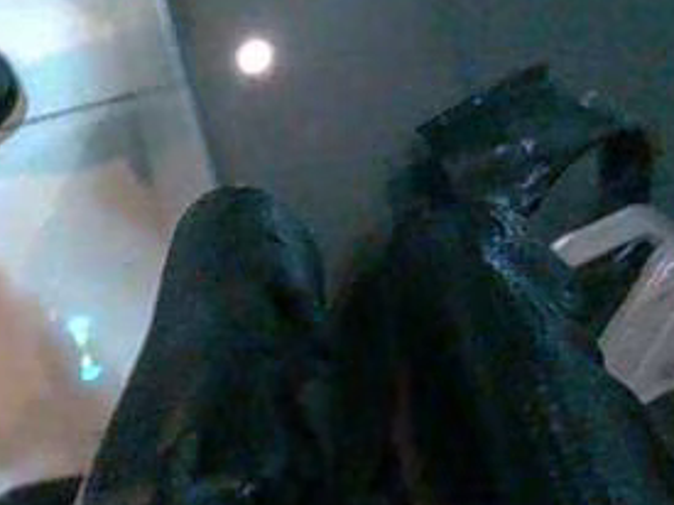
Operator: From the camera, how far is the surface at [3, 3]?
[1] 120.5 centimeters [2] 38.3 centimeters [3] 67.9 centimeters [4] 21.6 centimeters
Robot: 3
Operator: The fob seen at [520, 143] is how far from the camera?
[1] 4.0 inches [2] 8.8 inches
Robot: 1
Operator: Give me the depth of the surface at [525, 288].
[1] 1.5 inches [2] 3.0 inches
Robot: 2
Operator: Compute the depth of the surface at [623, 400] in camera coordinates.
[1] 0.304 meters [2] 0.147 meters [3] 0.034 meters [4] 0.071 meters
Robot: 4
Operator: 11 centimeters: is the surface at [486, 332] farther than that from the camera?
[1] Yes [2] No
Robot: 2
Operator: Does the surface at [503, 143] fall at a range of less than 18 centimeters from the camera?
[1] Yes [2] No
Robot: 1
